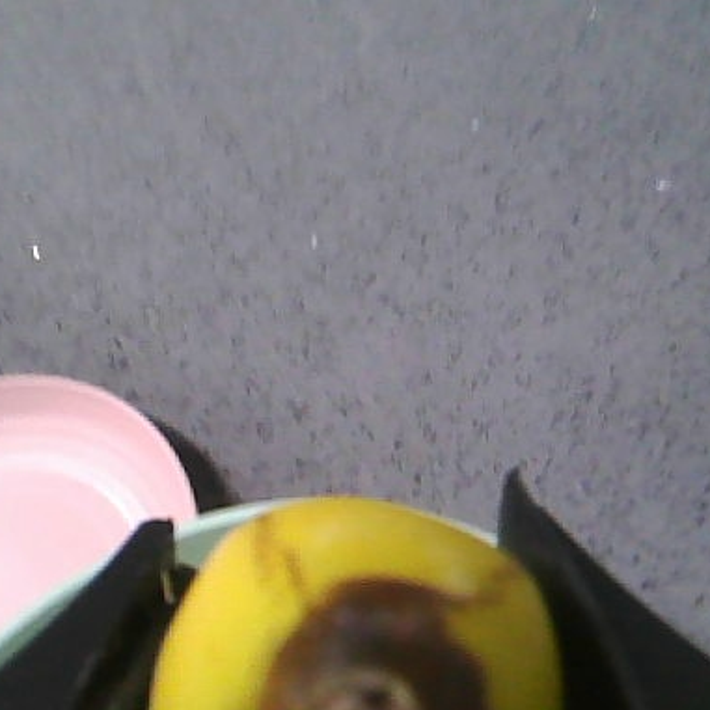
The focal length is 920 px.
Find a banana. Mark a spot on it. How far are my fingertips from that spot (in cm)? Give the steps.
Where the fingertips would meet: at (349, 584), depth ≈ 11.7 cm
Banana: at (358, 653), depth ≈ 7.9 cm
Forward = object depth − fingertip depth = 7.9 − 11.7 = -3.8 cm
Right of the fingertips ≈ 0.0 cm
Down from the fingertips ≈ -0.5 cm
Straight-line distance = √(forward² + right² + down²) = √((-3.8)² + 0.0² + (-0.5)²) = 3.8 cm
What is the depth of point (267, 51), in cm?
51.3
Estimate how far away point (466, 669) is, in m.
0.079
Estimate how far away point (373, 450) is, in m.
0.338
